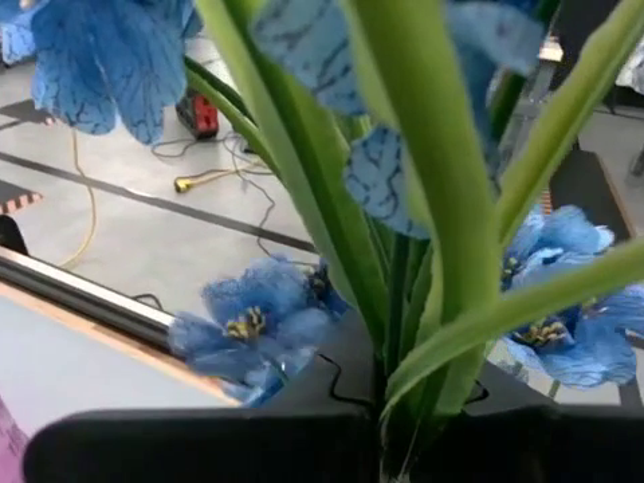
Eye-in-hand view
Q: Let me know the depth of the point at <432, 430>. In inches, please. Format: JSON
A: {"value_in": 2.6}
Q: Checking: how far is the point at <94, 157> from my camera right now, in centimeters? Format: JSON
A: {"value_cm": 269.8}
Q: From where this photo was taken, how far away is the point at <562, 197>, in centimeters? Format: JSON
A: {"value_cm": 272.9}
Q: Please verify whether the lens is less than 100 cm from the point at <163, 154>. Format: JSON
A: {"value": false}
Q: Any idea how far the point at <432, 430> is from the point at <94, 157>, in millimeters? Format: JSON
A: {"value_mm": 3032}
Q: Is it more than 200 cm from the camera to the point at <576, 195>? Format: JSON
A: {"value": true}
